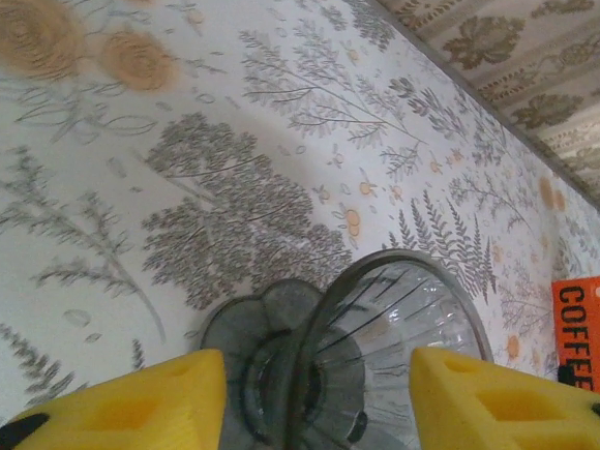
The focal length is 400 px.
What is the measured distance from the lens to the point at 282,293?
20.2 centimetres

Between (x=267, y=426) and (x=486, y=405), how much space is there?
0.124 meters

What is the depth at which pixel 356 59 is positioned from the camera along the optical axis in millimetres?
278

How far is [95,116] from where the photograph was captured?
16.3cm

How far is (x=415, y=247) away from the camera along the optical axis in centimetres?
28.1

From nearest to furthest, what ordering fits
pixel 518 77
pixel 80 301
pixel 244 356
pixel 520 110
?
1. pixel 80 301
2. pixel 244 356
3. pixel 518 77
4. pixel 520 110

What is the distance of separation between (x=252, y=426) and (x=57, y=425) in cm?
12.2

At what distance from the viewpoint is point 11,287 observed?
0.137 metres

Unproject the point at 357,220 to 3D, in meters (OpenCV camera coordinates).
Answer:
(0.036, -0.003, 0.249)

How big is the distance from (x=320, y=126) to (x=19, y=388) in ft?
0.619

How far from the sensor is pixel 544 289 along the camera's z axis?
408mm

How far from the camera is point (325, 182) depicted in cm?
23.8

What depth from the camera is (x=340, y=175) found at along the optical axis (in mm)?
247

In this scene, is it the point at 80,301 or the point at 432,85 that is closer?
the point at 80,301

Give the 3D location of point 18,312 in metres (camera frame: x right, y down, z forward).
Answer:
(-0.094, 0.029, 0.137)

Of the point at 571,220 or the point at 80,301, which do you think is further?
the point at 571,220

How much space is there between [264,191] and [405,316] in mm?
94

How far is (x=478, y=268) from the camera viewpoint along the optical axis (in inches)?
13.01

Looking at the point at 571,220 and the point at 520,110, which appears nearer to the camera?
the point at 520,110

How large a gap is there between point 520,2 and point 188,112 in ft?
1.001

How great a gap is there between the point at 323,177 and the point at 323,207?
0.060 ft

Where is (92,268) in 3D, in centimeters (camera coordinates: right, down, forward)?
(-7.8, 1.6, 15.3)

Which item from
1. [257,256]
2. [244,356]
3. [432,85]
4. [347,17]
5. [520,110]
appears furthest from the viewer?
[520,110]
